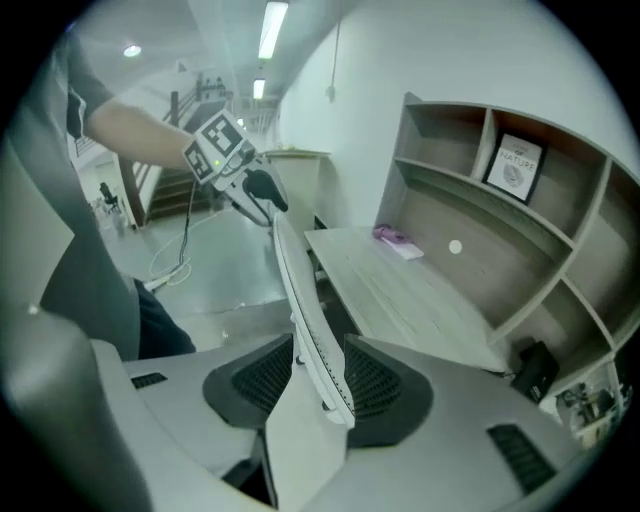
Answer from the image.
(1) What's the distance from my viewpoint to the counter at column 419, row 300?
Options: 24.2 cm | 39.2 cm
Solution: 39.2 cm
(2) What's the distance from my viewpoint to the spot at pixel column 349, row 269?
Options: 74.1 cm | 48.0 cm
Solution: 48.0 cm
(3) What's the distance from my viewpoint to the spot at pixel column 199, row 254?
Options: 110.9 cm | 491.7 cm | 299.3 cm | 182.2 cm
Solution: 110.9 cm
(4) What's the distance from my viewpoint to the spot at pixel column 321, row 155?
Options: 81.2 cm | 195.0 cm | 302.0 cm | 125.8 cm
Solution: 81.2 cm
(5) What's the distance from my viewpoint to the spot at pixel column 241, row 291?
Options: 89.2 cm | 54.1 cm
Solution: 89.2 cm
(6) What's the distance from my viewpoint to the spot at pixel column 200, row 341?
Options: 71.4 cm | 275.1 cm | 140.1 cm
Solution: 71.4 cm
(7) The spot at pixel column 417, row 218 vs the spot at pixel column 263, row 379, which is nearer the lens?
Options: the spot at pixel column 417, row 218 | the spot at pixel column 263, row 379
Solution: the spot at pixel column 263, row 379
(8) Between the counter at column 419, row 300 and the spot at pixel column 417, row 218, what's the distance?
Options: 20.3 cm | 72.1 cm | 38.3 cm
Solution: 38.3 cm
